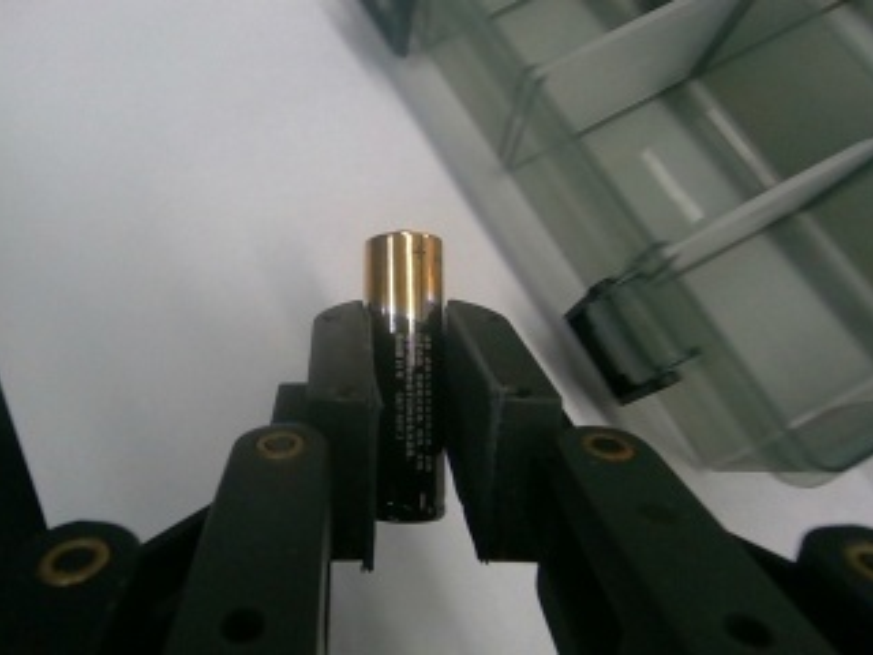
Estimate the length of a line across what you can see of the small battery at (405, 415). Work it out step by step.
Physical size ≈ 4.7 cm
Opposite edges: (405, 233), (405, 519)
Apparent size = 519 − 233 = 286 px
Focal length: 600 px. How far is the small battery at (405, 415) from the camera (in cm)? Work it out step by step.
Distance = focal length × physical size ÷ apparent size = 600 × 4.7 ÷ 286 = 9.9 cm
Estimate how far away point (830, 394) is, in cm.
14.8
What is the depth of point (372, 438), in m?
0.078
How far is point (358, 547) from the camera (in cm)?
7.8
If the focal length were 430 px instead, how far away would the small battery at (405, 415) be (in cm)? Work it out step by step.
Distance = focal length × physical size ÷ apparent size = 430 × 4.7 ÷ 286 = 7.1 cm
